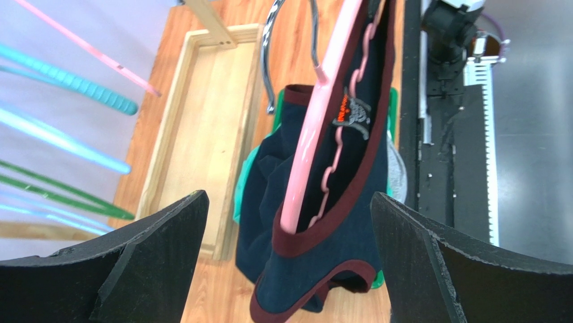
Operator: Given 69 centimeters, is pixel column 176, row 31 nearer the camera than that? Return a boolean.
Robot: False
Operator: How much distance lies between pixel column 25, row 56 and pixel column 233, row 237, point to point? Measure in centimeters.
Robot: Looks like 54.5 centimeters.
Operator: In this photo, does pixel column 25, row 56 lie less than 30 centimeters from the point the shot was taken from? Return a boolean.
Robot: False
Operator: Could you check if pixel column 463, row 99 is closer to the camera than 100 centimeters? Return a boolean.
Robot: True
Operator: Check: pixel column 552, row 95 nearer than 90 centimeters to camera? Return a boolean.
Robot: True
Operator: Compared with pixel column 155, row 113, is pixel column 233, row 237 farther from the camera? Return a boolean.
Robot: False
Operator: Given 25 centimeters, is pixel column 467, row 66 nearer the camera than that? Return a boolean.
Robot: False
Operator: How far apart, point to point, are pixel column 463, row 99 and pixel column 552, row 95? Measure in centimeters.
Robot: Somewhere around 14.7 centimeters.
